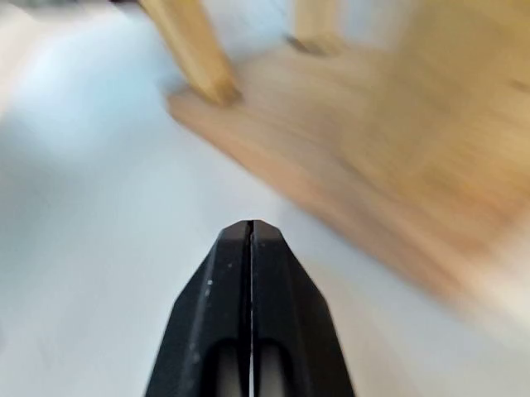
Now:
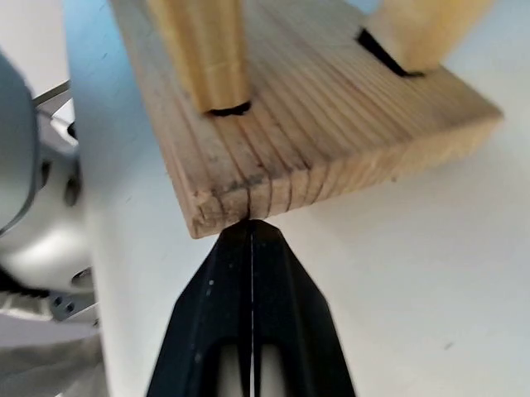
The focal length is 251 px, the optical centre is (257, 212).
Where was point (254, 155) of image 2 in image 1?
moved
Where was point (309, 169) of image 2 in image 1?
moved
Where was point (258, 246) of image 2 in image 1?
on the gripper
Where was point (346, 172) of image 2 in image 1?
moved
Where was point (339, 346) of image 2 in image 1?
on the gripper
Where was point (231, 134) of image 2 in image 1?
moved
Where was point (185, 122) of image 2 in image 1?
moved
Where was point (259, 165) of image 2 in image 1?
moved
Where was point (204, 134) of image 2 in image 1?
moved
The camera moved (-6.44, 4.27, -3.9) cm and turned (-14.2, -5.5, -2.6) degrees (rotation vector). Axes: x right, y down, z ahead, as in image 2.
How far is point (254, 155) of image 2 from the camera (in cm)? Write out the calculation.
Match in image 1: it moved, so can't triangulate
Estimated depth ≈ 8.3 cm
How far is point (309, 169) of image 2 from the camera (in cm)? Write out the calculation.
Match in image 1: it moved, so can't triangulate
Estimated depth ≈ 8.1 cm
